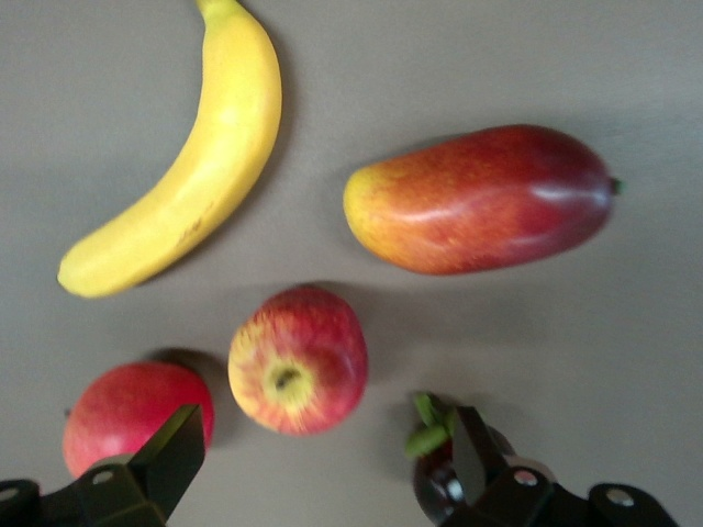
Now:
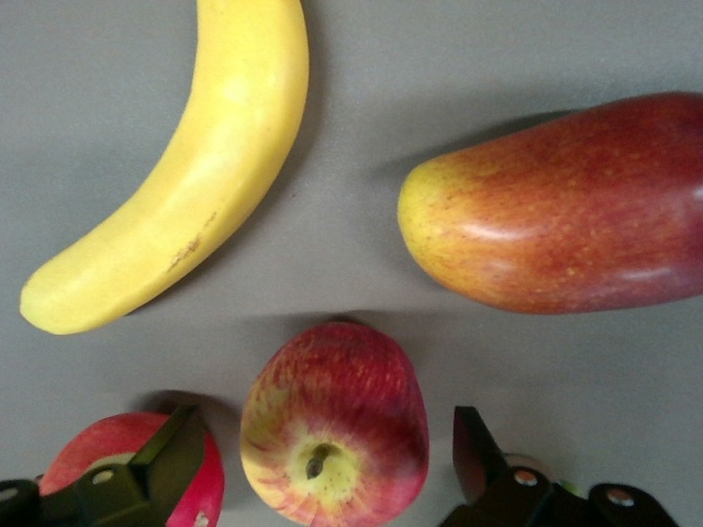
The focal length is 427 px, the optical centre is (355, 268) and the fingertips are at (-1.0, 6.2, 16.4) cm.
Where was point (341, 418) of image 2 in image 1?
[300, 345]
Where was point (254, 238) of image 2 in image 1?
[240, 225]
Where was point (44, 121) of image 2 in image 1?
[79, 133]
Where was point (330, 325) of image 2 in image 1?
[296, 289]
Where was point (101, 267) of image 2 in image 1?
[126, 242]
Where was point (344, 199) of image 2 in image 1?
[308, 195]
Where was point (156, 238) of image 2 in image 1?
[169, 220]
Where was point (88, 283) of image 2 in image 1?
[116, 254]
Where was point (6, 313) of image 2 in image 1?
[42, 283]
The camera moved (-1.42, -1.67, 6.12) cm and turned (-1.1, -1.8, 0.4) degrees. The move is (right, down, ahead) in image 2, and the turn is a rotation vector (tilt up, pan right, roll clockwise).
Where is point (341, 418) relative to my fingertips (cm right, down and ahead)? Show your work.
Same point in image 1: (300, 345)
Lens distortion: small
Corrected for the turn = (300, 345) rotated by (1.1, 1.8, -0.4) degrees = (314, 337)
Parallax in y = 337 − 418 = -81 px
Pixels from centre = 337 − 268 = 69 px
Depth = (focal length × move down − pixels from centre × move ahead) / parallax = (427 × (-1.67) − 69 × 6.12) / (-81) = (-713.09 − 422.28) / (-81) = -1135.37 / (-81) = 14.0 cm
Right of the camera = (x − centre x) × depth / focal length = (341 − 355) × 14.0 / 427 = -0.5 cm
Down from the camera = (y − centre y) × depth / focal length = (418 − 268) × 14.0 / 427 = 4.9 cm
From the fingertips = (right, down, depth) − fingertips = (-0.5, 4.9, 14.0) − (-1.0, 6.2, 16.4) = (0.5, -1.3, -2.4) cm
Between the fingers? maybe
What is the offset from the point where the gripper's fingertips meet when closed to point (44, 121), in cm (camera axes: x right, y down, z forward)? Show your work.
Same point in image 1: (79, 133)
Lens distortion: small
Corrected for the turn = (79, 133) rotated by (1.1, 1.8, -0.4) degrees = (95, 129)
Parallax in x = 95 − 44 = 51 px
Pixels from centre = 95 − 355 = -260 px
Depth = (focal length × move right − pixels from centre × move ahead) / parallax = (427 × (-1.42) − (-260) × 6.12) / 51 = (-606.34 − (-1591.2)) / 51 = 984.86 / 51 = 19.3 cm
Right of the camera ≈ -14.2 cm
Down from the camera ≈ -6.7 cm
From the fingertips = (right, down, depth) − fingertips = (-14.2, -6.7, 19.3) − (-1.0, 6.2, 16.4) = (-13.2, -12.9, 2.9) cm
Between the fingers? no
